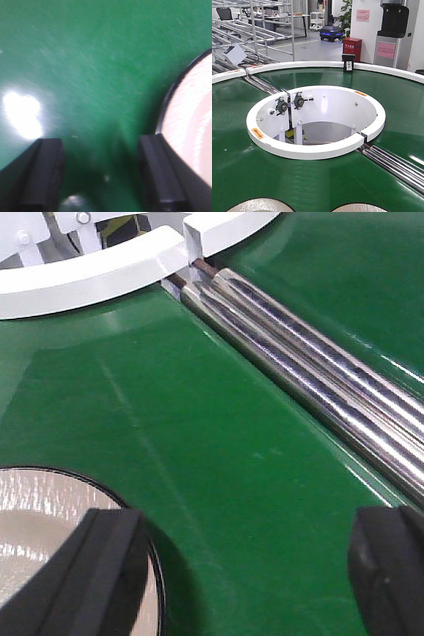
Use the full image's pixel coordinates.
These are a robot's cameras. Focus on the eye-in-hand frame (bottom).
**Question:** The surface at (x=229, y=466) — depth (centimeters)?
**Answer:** Somewhere near 38.7 cm.

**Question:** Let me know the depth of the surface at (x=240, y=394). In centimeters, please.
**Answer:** Roughly 43.5 cm.

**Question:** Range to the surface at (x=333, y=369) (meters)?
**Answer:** Close to 0.447 m.

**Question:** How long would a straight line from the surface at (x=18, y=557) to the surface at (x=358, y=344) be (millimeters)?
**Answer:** Roughly 334 mm.

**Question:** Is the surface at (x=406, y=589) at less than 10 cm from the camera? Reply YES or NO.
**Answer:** YES

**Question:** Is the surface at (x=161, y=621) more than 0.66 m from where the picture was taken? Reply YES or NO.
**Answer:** NO

